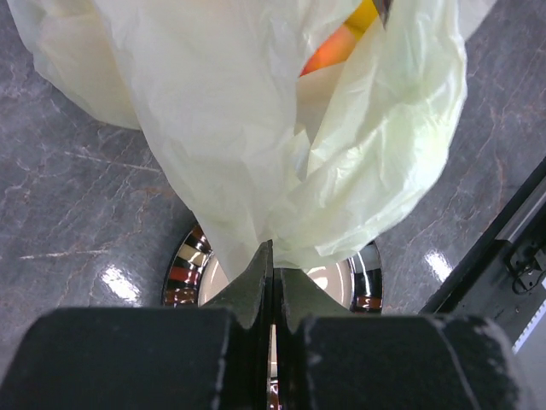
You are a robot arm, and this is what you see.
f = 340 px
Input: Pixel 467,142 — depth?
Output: approximately 43.0 centimeters
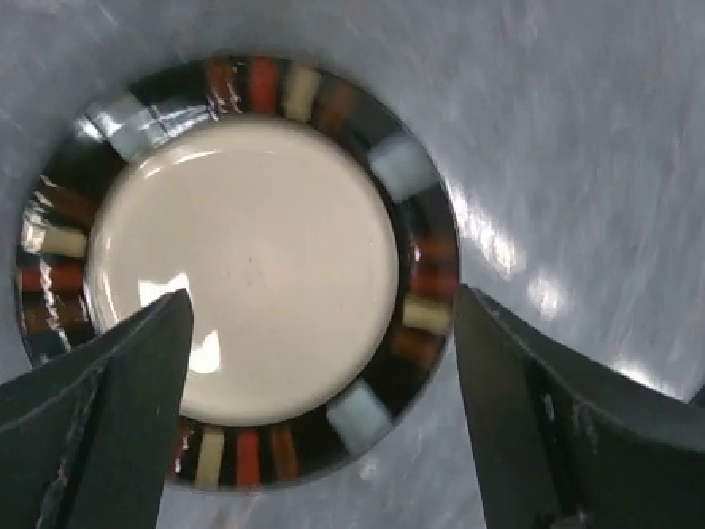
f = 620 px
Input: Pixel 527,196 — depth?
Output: approximately 36.4 centimeters
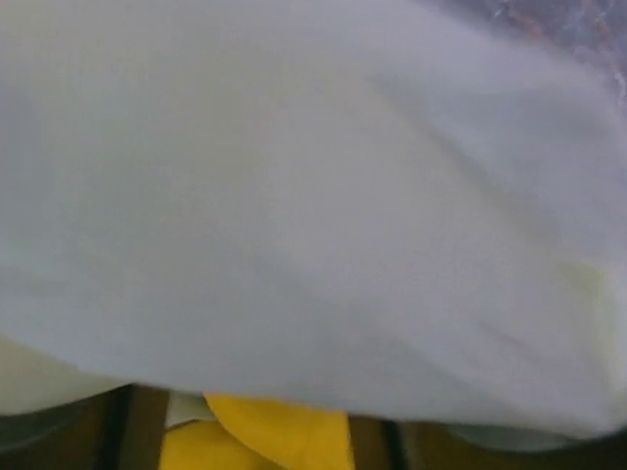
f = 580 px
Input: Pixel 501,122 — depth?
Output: approximately 20.7 centimeters
